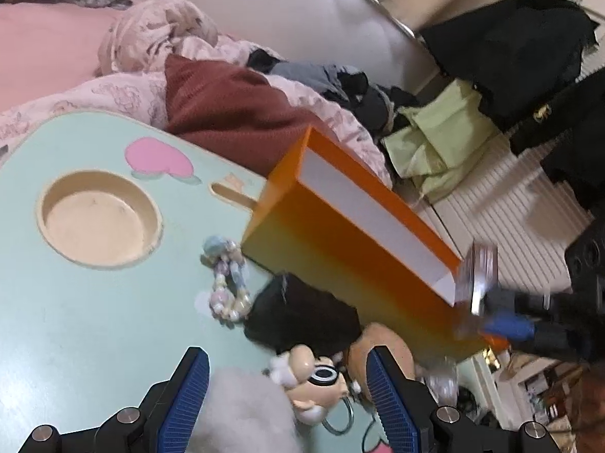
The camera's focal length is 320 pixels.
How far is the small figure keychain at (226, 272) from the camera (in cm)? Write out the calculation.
Real size: about 4.9 cm
Opposite edges: (223, 237), (232, 323)
Size in the image = sqrt((232 - 223)^2 + (323 - 237)^2) = 86 px
Distance from the camera = focal length * real size / size in the image = 320 * 4.9 / 86 = 18.2 cm
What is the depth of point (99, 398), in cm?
10.4
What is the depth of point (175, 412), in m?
0.078
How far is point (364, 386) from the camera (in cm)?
18.4
